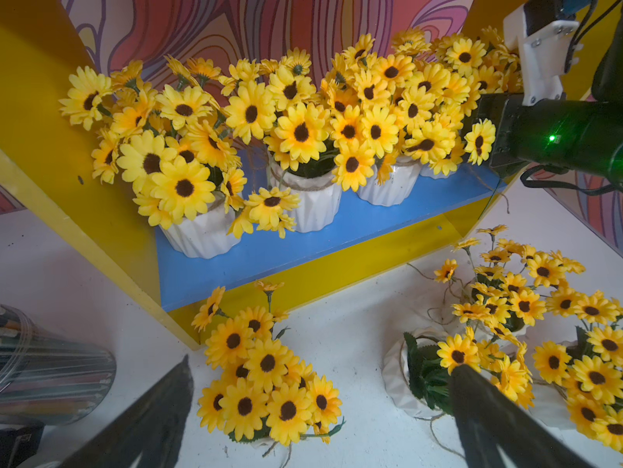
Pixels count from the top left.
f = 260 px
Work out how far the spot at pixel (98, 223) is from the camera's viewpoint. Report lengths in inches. 7.3 inches.
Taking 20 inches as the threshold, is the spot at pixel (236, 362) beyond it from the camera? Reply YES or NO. NO.
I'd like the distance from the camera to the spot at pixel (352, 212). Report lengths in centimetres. 34.5 centimetres.
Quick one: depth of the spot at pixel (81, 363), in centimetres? 30.6 centimetres.
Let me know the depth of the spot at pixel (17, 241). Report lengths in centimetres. 45.8 centimetres.
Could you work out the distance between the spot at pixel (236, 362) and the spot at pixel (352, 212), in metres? 0.210 metres.
